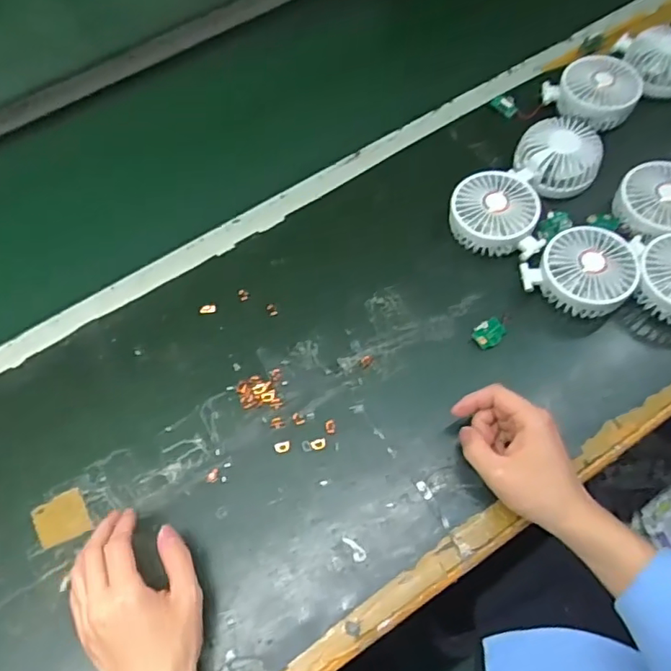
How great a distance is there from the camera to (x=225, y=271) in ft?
1.976

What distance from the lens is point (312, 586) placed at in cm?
46.9

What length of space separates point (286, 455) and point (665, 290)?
38.2cm

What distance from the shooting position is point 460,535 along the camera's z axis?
0.474 m

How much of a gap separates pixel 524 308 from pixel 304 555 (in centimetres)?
30.9

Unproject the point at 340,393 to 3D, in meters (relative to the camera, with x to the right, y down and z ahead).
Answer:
(0.005, 0.055, 0.535)

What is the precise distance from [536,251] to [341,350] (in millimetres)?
211

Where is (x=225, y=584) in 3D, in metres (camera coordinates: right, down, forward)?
(-0.093, 0.209, 0.475)

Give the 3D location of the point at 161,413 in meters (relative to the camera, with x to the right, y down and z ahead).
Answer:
(-0.167, 0.074, 0.541)

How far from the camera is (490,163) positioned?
2.086ft

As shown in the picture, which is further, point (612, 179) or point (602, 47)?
point (602, 47)

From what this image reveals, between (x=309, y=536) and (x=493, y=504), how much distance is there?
159mm

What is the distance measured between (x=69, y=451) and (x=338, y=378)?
0.261 m

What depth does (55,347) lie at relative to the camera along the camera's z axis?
0.583m

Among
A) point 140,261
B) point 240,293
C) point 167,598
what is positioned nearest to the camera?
point 167,598

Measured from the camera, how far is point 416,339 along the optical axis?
0.551m

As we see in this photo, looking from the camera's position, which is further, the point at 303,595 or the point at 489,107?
the point at 489,107

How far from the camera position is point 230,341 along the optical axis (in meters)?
0.570

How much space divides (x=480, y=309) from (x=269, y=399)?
8.73 inches

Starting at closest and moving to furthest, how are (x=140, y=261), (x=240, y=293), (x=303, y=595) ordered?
1. (x=303, y=595)
2. (x=240, y=293)
3. (x=140, y=261)

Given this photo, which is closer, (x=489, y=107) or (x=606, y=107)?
(x=606, y=107)

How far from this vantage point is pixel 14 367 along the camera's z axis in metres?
0.573

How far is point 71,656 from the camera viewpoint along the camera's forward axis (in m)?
0.455
